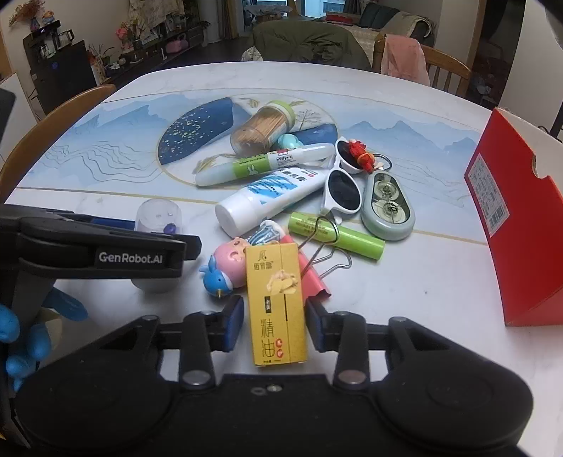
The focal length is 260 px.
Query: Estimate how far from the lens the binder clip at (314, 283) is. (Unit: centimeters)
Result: 17.4cm
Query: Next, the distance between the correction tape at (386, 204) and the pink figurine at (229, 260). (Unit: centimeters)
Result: 15.1cm
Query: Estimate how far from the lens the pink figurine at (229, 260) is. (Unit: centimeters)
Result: 17.8cm
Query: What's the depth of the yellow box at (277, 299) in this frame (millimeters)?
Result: 134mm
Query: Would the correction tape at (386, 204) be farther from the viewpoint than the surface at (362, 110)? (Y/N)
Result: N
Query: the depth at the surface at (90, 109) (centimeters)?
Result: 51.7cm
